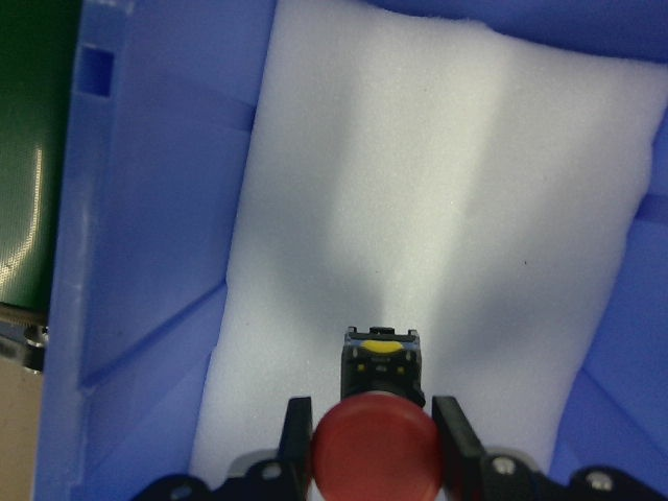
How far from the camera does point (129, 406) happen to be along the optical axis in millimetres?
155

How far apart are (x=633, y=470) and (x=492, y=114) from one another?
5.88 inches

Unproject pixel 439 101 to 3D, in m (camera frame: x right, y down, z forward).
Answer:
(0.045, -0.064, 0.210)

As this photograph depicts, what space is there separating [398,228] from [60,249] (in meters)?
0.141

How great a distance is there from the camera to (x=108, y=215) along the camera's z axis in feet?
0.396

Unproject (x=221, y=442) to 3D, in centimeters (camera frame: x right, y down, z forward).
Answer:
(-5.8, 9.7, 24.7)

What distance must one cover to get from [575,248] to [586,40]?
88 mm

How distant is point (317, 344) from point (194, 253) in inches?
3.16

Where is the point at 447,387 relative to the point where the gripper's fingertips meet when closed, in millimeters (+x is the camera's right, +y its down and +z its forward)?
(42, 8, 73)

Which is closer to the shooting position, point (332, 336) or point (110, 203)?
point (110, 203)

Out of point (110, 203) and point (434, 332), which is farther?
point (434, 332)

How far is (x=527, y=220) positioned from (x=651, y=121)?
0.065 meters

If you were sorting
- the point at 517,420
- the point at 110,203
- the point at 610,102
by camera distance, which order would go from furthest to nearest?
1. the point at 517,420
2. the point at 610,102
3. the point at 110,203

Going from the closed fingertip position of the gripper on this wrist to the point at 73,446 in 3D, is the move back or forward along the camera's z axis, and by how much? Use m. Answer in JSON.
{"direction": "back", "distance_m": 0.030}

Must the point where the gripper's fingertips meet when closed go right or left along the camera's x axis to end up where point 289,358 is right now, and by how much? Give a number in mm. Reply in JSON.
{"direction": "left", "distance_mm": 34}

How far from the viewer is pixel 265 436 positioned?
0.803 feet

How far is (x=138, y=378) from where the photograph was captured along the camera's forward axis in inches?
6.14

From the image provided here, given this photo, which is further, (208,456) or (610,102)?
(208,456)

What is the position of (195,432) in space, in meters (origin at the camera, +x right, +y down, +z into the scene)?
(-0.071, 0.093, 0.246)

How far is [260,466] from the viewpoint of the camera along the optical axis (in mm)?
113

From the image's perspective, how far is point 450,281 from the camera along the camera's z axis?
0.224 meters

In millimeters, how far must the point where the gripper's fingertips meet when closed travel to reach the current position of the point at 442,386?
84

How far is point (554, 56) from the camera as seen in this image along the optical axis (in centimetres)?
20.3

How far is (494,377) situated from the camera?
0.231 m

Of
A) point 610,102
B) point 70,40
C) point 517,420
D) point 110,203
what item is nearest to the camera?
point 110,203

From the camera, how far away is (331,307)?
0.758 feet

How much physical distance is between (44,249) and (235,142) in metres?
0.088
